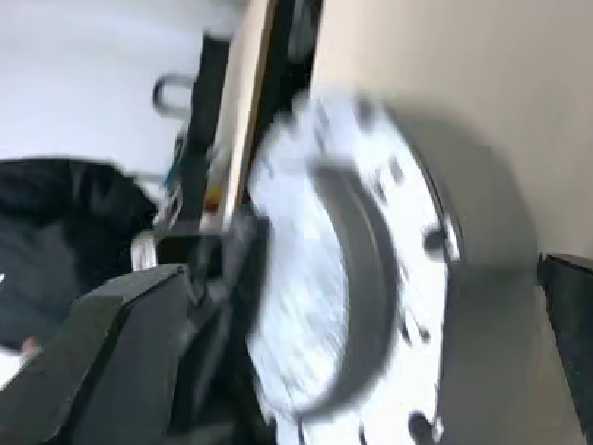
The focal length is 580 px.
Is the point at (202, 418) at a shallower depth than the point at (395, 241)? Reply YES or NO. NO
Is the point at (411, 204) at a shallower depth than the point at (203, 333)? Reply YES or NO. YES
Is the point at (345, 413) at a shallower depth than the point at (441, 266)? Reply YES or NO. NO
How far off is the point at (459, 283) from whoever took this picture in cm? Digits only. 9.2
Give me the direct distance from the point at (203, 333) to the point at (395, 241). I need it in cm. Digits only. 7.7
